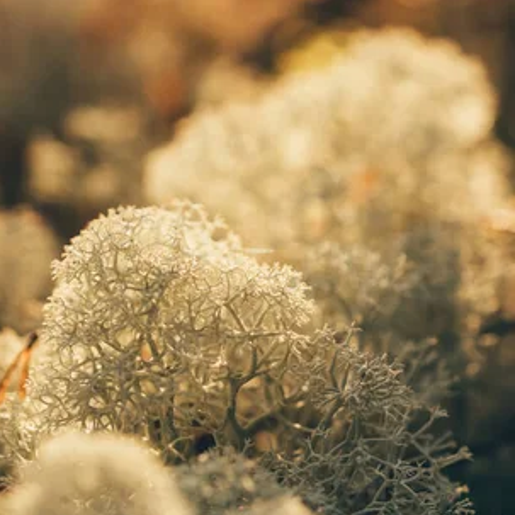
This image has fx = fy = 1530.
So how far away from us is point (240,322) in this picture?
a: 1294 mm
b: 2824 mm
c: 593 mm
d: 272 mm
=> d
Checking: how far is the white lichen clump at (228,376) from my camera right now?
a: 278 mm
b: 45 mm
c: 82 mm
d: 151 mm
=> a
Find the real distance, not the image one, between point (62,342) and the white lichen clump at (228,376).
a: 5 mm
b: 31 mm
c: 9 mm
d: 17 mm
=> b
